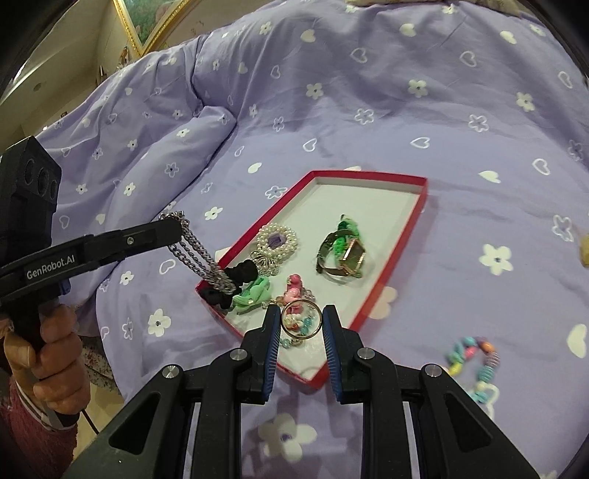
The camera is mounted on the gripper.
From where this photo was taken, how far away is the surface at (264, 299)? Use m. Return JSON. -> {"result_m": 0.254}
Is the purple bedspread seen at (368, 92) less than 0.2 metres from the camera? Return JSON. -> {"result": false}
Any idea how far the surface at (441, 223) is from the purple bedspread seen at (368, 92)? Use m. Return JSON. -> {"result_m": 0.340}
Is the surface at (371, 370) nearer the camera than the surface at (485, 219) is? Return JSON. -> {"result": true}
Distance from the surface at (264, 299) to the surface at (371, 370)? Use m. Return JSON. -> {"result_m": 0.198}
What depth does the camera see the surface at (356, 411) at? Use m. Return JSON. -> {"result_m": 0.140}
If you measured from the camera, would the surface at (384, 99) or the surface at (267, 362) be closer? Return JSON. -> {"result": "surface at (267, 362)"}
